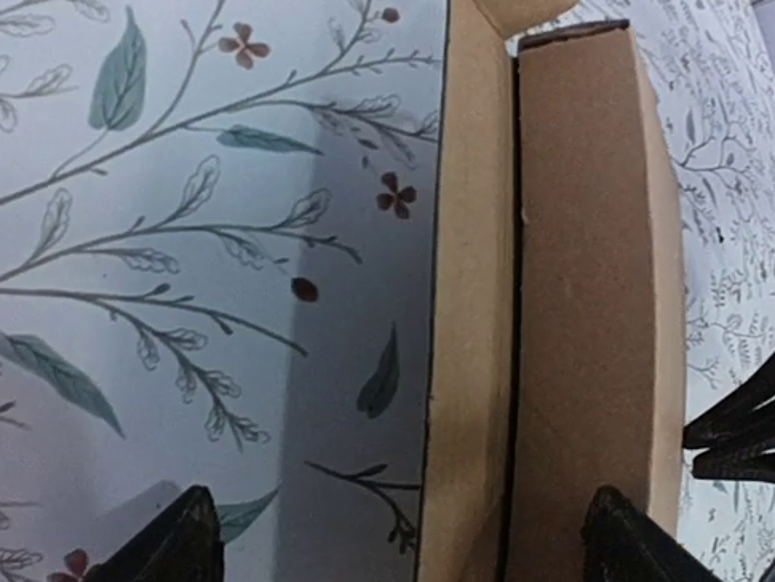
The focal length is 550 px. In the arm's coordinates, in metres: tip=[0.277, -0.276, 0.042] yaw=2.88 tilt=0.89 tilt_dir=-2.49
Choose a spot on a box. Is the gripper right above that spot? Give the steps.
Box: pixel (582, 315)
Where the gripper would land: (297, 482)
Offset right in the picture ≈ 0.036 m
Offset up in the picture ≈ 0.040 m
Picture right, in the arm's axes = (cos(yaw), sin(yaw)) = (cos(2.88), sin(2.88)) = (-0.966, 0.259)
Picture up, in the arm's axes = (-sin(yaw), cos(yaw)) = (-0.259, -0.966)
Move = offset right · picture right + offset up · picture up = 0.036 · (-0.966, 0.259) + 0.040 · (-0.259, -0.966) = (-0.045, -0.029) m
Target = tip + move = (0.277, -0.276) + (-0.045, -0.029) = (0.232, -0.305) m
Distance to move = √((-0.045)² + (-0.029)²) = 0.054 m
Lined up (within 0.02 m)? 0.054 ≥ 0.02, so no
